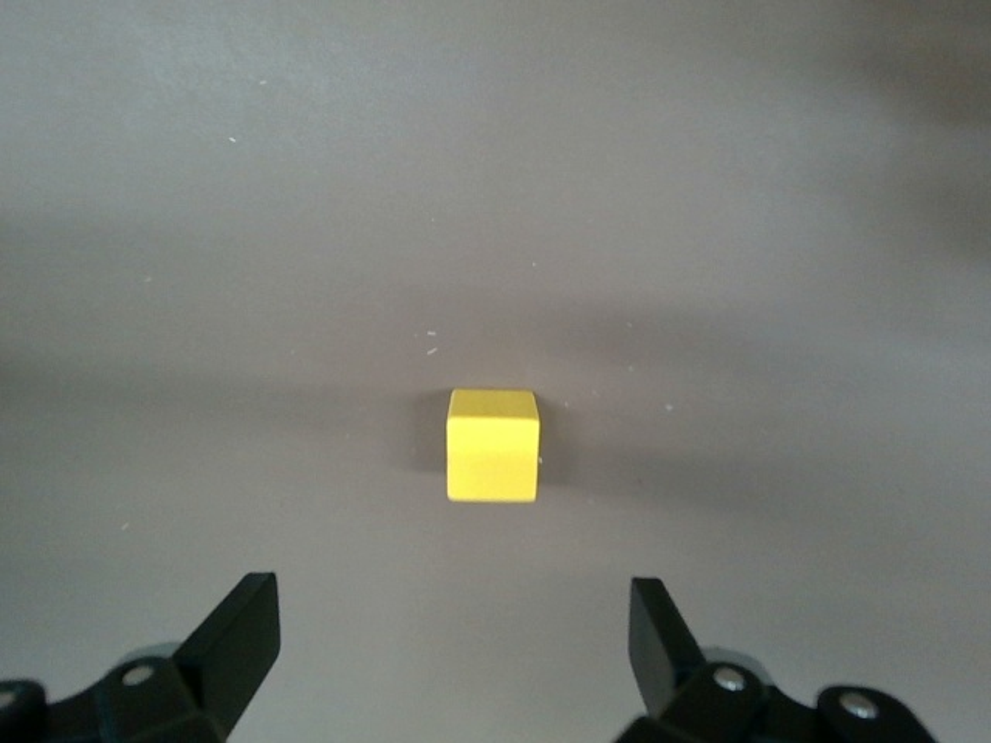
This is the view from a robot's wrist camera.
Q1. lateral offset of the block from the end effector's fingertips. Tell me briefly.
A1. Approximately 9 millimeters to the right.

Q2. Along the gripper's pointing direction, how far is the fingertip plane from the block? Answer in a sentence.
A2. The block is 160 millimeters ahead.

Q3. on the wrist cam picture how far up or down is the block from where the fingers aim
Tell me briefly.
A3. 2 millimeters up.

